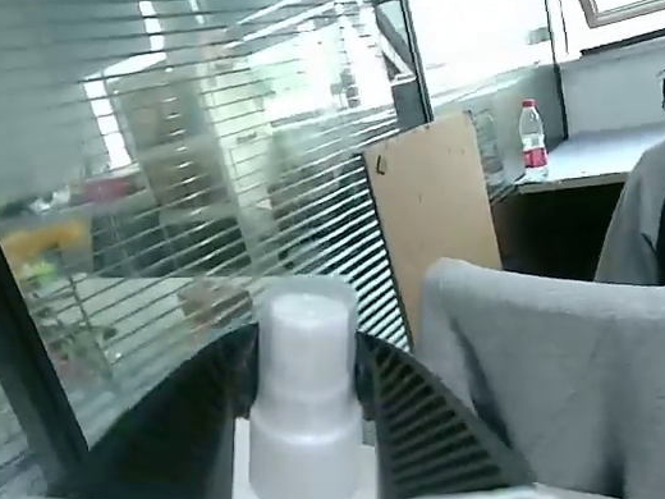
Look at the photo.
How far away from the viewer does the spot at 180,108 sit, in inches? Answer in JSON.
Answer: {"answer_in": 30.5}
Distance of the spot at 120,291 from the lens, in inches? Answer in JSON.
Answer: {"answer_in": 27.9}
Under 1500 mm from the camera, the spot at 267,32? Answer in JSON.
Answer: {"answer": true}
